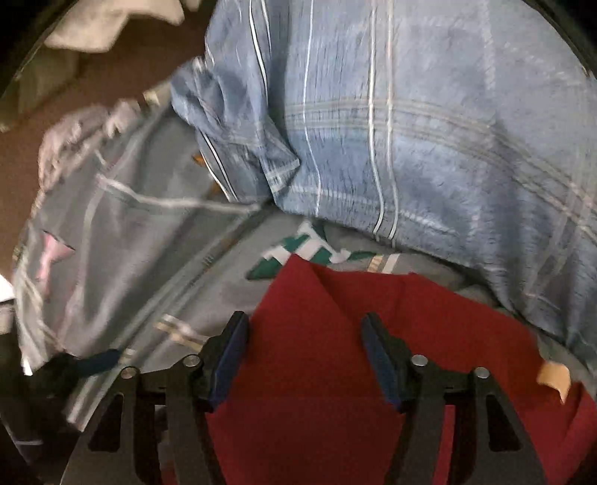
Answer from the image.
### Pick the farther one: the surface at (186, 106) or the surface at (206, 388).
The surface at (186, 106).

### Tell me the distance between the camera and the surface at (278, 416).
Depth: 0.084 metres.

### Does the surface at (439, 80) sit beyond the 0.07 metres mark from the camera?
Yes.

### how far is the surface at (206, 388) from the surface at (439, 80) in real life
roughly 0.212 metres

